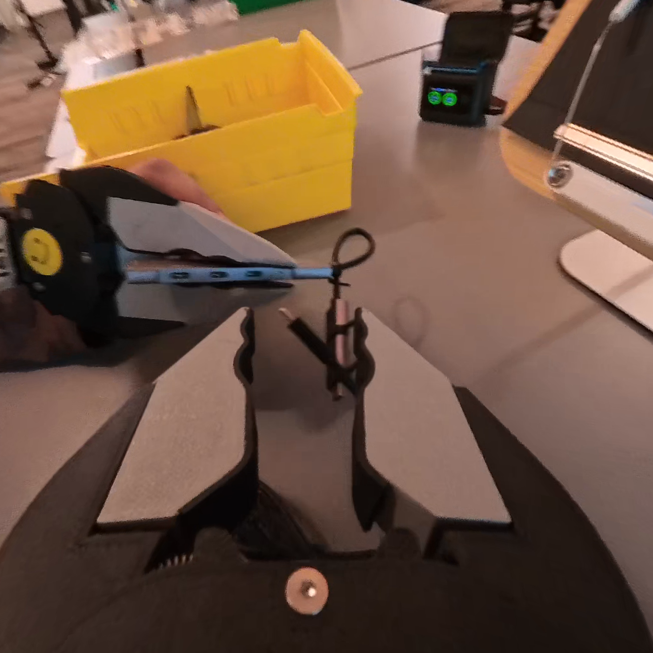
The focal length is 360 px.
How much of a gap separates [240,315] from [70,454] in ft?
0.642

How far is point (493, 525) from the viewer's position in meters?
0.062

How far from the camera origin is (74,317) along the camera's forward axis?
0.661 feet

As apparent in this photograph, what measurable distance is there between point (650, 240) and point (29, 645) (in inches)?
9.44

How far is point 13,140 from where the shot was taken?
2796 mm

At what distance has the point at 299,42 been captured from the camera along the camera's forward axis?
1.369 ft

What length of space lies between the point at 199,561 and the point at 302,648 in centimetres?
2.0

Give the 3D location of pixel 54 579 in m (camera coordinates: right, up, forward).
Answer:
(-0.041, -0.038, 0.049)

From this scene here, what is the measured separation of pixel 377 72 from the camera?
597mm

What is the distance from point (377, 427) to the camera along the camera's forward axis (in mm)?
80

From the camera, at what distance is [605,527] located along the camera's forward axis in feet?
0.582

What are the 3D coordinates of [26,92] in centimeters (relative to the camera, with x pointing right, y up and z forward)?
(-302.9, 233.0, 356.0)

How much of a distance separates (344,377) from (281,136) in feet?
0.720

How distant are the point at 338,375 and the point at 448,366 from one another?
0.379 feet

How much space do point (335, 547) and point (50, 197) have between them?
0.776 feet

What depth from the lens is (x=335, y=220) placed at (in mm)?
360

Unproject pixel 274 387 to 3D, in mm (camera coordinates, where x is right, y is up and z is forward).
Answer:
(-37, -44, 244)

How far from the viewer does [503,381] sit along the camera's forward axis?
0.764 feet
